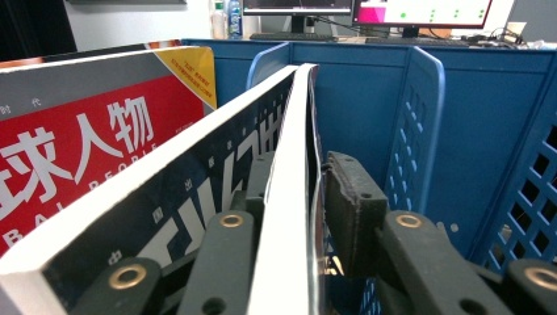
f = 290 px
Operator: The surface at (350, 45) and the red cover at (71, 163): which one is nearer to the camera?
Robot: The nearer one is the red cover at (71, 163).
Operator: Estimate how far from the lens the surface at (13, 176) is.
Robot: Roughly 10.2 cm.
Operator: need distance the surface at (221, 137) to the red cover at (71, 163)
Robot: It's about 8.4 cm.
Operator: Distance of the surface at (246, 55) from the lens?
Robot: Roughly 21.1 cm.
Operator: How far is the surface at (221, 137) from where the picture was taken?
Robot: About 8.3 cm from the camera.
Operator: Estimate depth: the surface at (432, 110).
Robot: Close to 12.3 cm.
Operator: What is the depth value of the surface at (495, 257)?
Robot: Maybe 21.0 cm.
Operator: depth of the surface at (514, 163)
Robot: I'd estimate 19.5 cm.
